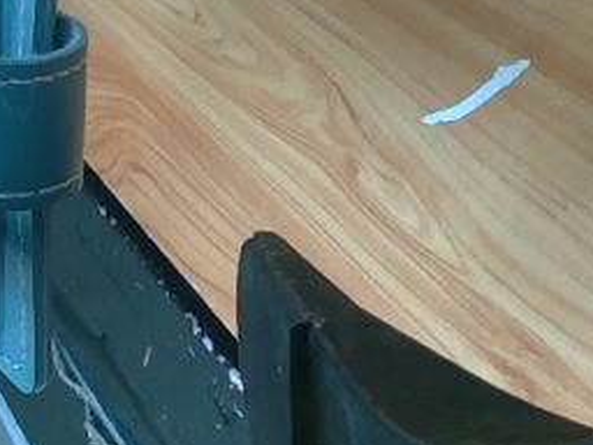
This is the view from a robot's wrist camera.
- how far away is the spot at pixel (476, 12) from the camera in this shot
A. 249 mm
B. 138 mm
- A
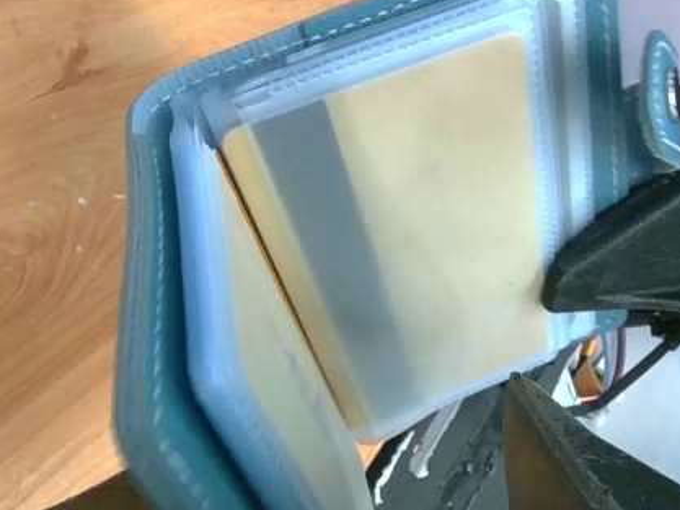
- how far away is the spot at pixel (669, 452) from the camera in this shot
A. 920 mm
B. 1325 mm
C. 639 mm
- C
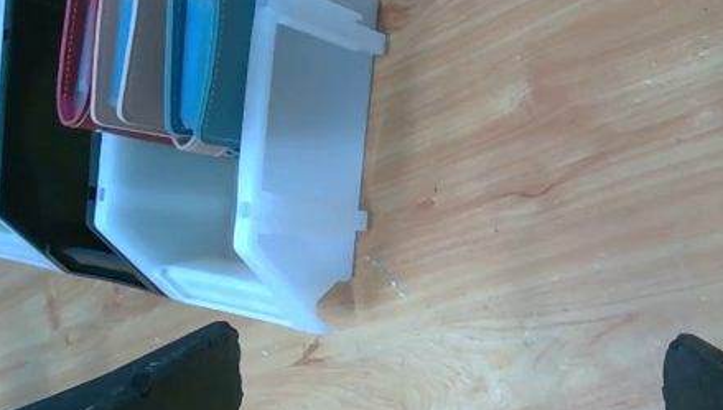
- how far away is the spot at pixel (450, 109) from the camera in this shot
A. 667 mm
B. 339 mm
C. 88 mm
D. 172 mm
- B
